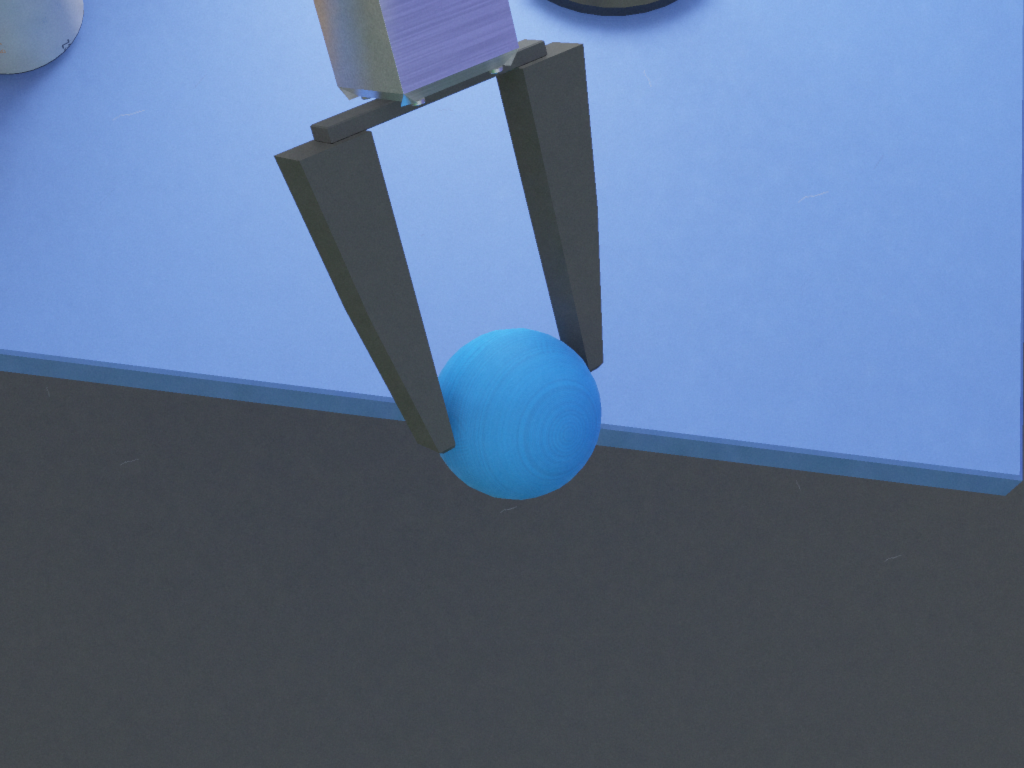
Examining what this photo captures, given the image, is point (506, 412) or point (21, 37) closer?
point (506, 412)

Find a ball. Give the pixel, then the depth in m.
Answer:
(519, 413), 0.551 m

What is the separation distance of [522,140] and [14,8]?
327mm

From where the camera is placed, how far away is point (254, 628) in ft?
4.474

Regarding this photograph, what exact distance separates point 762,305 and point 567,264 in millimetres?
214

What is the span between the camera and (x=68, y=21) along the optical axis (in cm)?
78.9

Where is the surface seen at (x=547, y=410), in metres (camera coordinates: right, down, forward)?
(0.013, 0.010, 0.553)

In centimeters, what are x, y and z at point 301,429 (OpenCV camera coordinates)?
(-20.0, 4.3, 143.1)

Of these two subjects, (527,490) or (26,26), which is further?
(26,26)

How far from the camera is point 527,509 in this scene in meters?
1.407

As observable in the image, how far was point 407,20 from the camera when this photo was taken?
49.3 centimetres

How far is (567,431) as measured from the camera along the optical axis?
558 millimetres

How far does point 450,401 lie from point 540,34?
1.050 feet

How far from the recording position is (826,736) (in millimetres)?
1338

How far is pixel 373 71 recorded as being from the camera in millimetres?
508

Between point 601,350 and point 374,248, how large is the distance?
11.6 centimetres

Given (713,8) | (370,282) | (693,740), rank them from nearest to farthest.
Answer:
(370,282) → (713,8) → (693,740)

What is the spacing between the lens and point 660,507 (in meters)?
1.410
